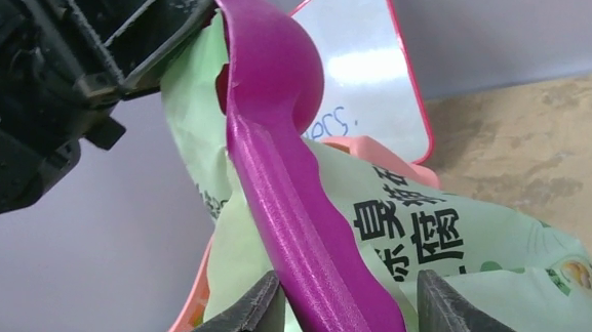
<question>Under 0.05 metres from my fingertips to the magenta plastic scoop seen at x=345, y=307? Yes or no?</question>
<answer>yes</answer>
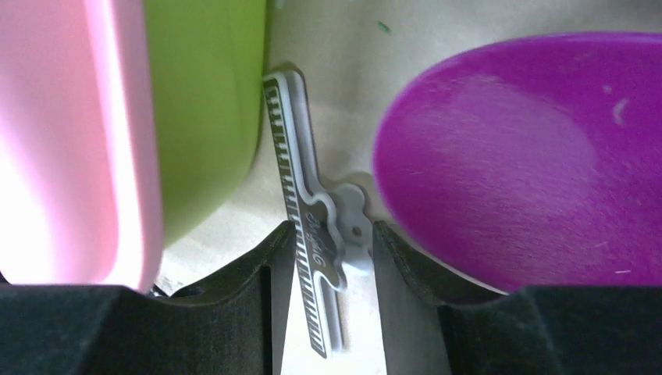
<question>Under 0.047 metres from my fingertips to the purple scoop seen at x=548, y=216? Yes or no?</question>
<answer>no</answer>
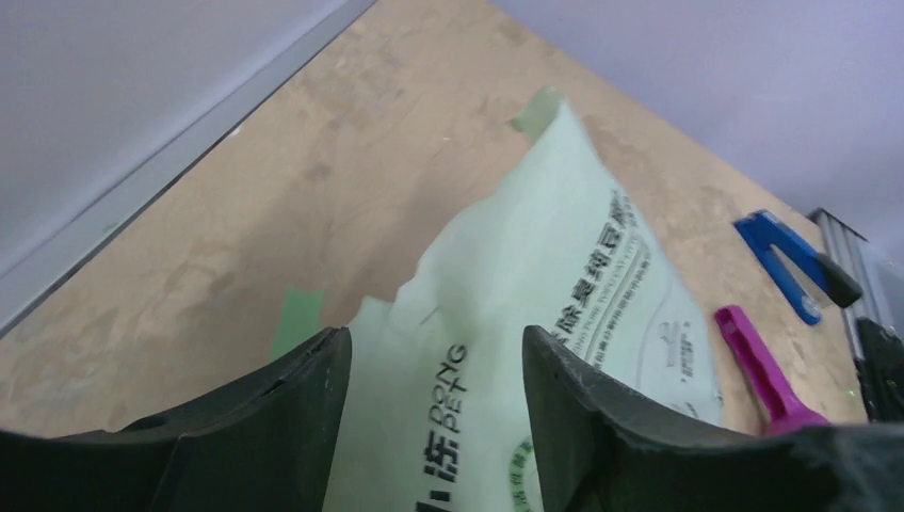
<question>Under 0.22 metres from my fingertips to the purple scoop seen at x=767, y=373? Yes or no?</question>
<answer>no</answer>
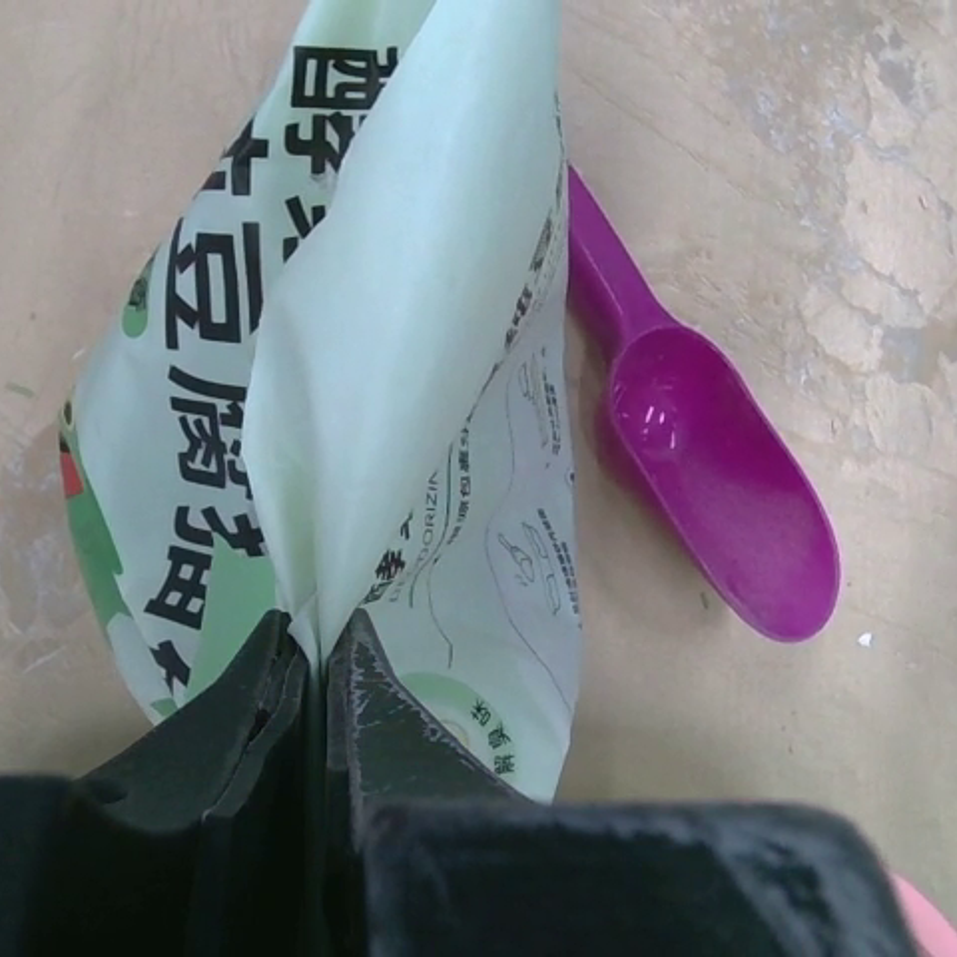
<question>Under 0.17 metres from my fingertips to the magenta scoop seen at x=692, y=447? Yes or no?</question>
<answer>no</answer>
